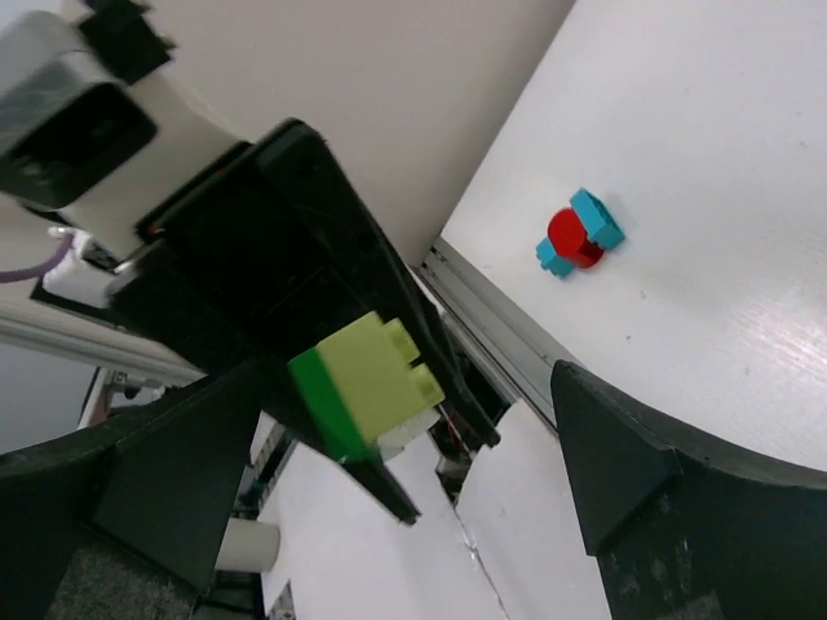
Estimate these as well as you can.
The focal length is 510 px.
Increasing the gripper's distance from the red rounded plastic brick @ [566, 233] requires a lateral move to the left.
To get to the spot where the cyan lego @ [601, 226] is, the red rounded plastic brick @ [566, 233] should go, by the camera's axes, 0.9 in right, 0.0 in up and 1.4 in back.
